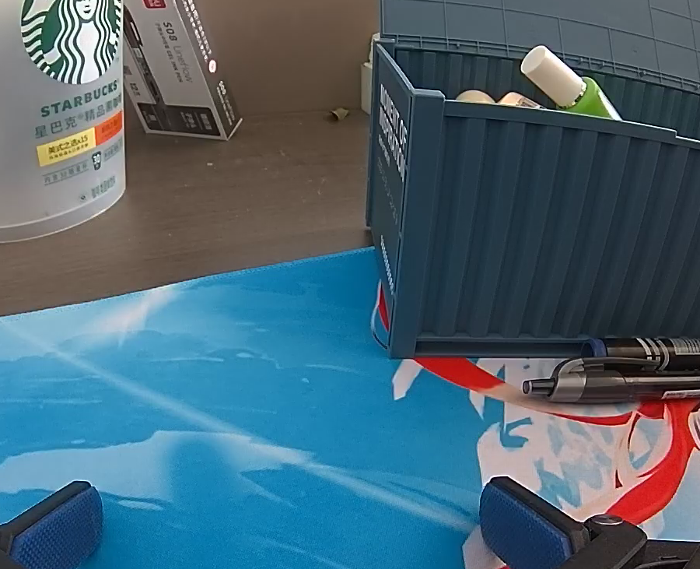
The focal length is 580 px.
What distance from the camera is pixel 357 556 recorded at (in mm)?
139

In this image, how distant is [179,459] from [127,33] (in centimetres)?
30.3

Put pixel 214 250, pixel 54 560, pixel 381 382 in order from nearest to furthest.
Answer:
pixel 54 560 < pixel 381 382 < pixel 214 250

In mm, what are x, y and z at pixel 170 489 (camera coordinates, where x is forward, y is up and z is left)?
(153, -58, 51)

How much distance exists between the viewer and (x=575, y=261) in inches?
7.51

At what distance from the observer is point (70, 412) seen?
0.174m

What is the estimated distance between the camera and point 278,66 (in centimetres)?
45.4

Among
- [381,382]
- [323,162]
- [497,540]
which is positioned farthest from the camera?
[323,162]

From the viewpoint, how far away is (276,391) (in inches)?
7.48

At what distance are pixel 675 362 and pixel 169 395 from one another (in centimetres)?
18.7

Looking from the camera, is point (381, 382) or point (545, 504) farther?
point (381, 382)

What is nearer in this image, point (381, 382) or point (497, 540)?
point (497, 540)

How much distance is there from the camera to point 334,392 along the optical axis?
0.192 meters

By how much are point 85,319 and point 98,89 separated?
132mm

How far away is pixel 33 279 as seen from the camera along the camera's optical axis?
0.249 metres

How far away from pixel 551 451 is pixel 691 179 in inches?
4.12

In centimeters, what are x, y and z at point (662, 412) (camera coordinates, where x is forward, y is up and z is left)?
(19.0, -4.4, -11.7)

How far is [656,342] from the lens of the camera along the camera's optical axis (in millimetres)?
200

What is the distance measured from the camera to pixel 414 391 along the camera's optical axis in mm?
194

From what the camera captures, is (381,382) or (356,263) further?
(356,263)

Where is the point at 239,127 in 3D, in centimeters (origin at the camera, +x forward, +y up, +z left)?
(44.1, 12.5, 8.5)
